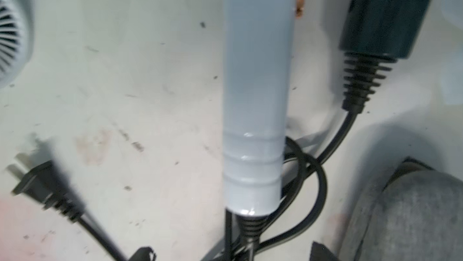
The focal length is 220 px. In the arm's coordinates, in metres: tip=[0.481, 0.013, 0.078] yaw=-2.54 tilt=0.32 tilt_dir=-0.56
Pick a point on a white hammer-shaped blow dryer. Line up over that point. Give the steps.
White hammer-shaped blow dryer: at (255, 79)
Where the gripper would land: (231, 220)
Gap right in the picture ≈ 0.011 m
Gap up in the picture ≈ 0.070 m
Picture right, in the arm's axes = (cos(yaw), sin(yaw)) = (cos(-2.54), sin(-2.54)) = (-0.824, -0.566)
Picture up, in the arm's axes = (-sin(yaw), cos(yaw)) = (0.566, -0.824)
Move = gap right · picture right + gap up · picture up = 0.011 · (-0.824, -0.566) + 0.070 · (0.566, -0.824) = (0.031, -0.064) m
New position = tip + move = (0.481, 0.013) + (0.031, -0.064) = (0.512, -0.051) m
Distance to move = √(0.031² + (-0.064)²) = 0.071 m
Lined up before the move (within 0.02 m)? 0.071 ≥ 0.02, so no
